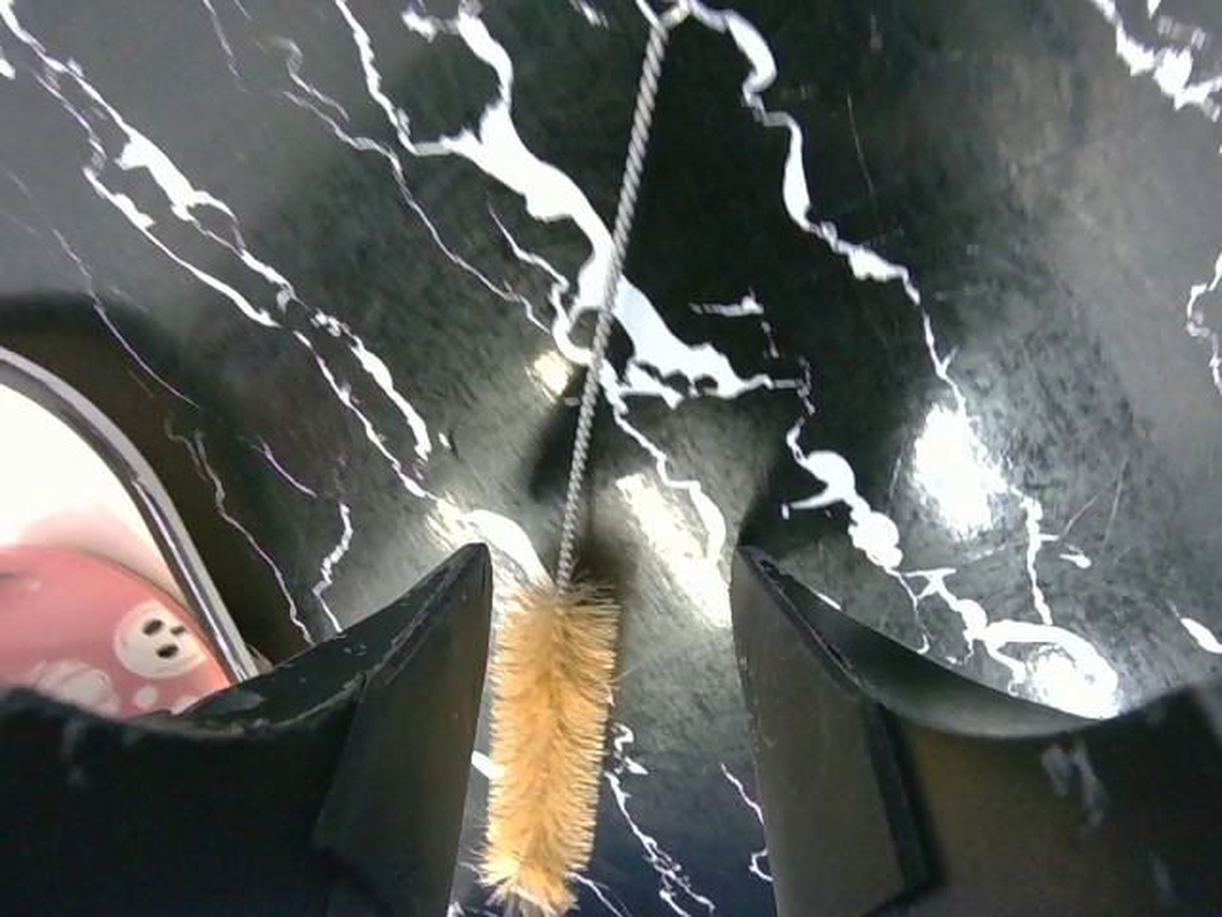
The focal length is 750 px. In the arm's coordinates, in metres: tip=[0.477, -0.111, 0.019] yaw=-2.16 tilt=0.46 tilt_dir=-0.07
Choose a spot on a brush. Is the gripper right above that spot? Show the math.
Brush: pixel (554, 658)
Going straight down, the gripper lands at: (620, 539)
Gap right in the picture ≈ -0.012 m
Gap up in the picture ≈ -0.025 m
Picture right, in the arm's axes = (cos(yaw), sin(yaw)) = (cos(-2.16), sin(-2.16)) = (-0.556, -0.831)
Picture up, in the arm's axes = (-sin(yaw), cos(yaw)) = (0.831, -0.556)
Move = gap right · picture right + gap up · picture up = -0.012 · (-0.556, -0.831) + (-0.025) · (0.831, -0.556) = (-0.014, 0.024) m
Target = tip + move = (0.477, -0.111) + (-0.014, 0.024) = (0.463, -0.087) m
Distance to move = √((-0.014)² + 0.024²) = 0.028 m
Lined up (within 0.02 m)? 0.028 ≥ 0.02, so no
